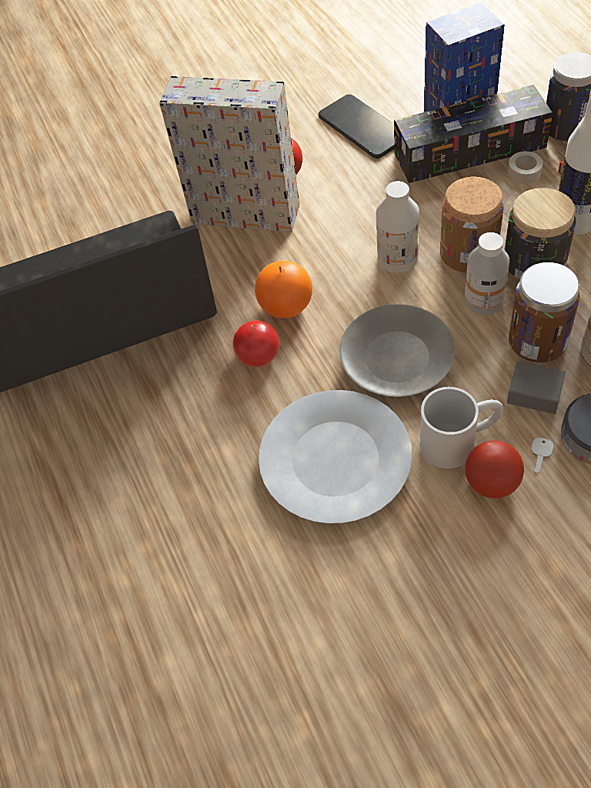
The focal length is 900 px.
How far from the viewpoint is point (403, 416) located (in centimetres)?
112.6

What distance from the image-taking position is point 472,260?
1144 millimetres

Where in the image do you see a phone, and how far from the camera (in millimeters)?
[360,125], 1428 millimeters

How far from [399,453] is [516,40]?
84.1 centimetres

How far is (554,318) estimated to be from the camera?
1.070 m

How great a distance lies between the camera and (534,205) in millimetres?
1165

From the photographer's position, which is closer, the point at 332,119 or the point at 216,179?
the point at 216,179

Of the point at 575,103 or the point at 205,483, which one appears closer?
the point at 205,483

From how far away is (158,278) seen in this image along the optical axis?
1.115 m

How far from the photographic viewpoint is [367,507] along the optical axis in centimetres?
104.6

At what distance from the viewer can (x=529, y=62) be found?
1485 mm

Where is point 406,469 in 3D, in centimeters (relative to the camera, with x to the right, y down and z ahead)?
(13.2, 9.0, 106.7)

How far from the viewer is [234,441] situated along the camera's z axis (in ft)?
3.708

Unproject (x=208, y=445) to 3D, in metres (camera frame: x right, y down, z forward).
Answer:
(-0.110, 0.065, 1.130)

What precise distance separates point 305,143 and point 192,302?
1.294ft

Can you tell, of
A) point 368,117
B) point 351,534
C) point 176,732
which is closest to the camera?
point 176,732

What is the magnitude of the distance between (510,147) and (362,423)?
52.6cm

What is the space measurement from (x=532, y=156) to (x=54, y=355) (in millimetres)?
751

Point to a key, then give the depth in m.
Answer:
(541, 451), 1.076 m
